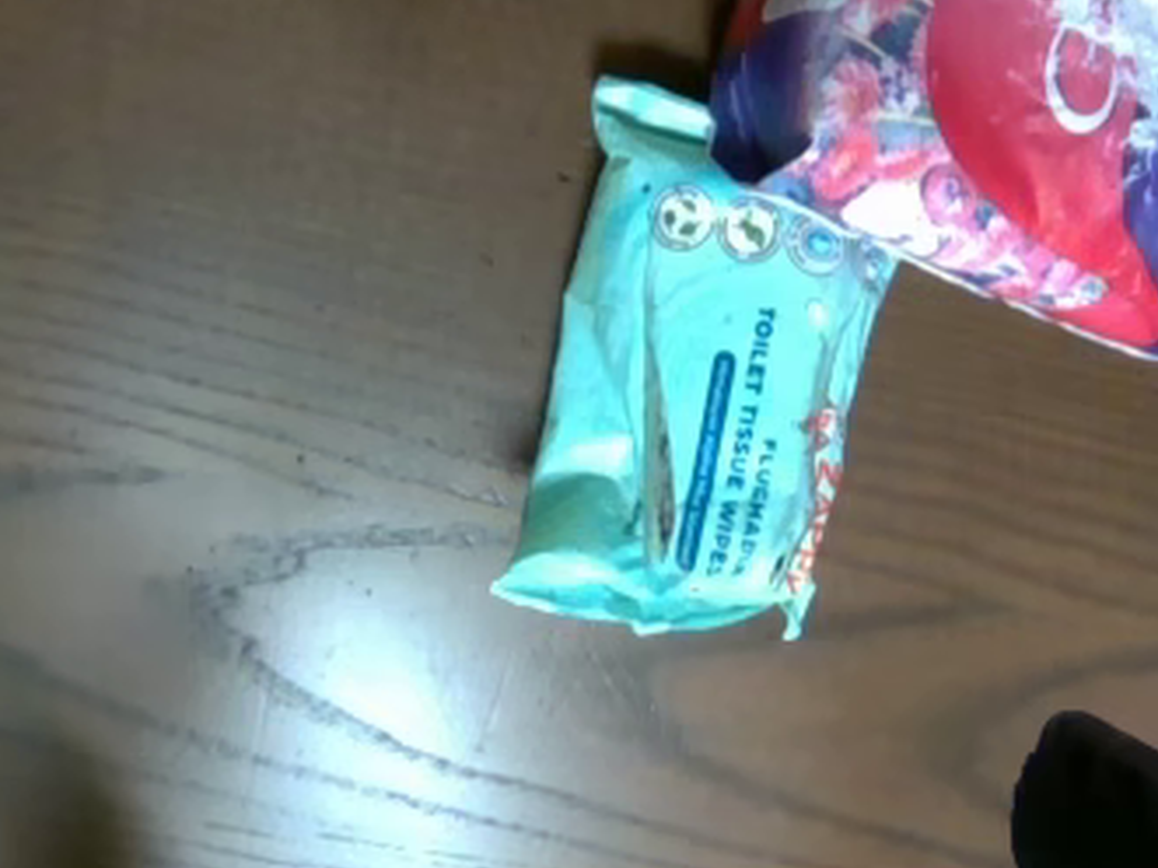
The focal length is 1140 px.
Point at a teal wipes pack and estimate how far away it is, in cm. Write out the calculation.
Position in the image: (725, 292)
Edge pixels: (562, 342), (850, 401)
Size in pixels = sqrt((850 - 562)^2 + (401 - 342)^2) = 294 px
Actual size: about 6.5 cm
Distance = focal length * actual size / size in pixels = 1140 * 6.5 / 294 = 25.2 cm
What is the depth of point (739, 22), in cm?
23.5
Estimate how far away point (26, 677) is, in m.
0.295
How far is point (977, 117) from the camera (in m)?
0.202
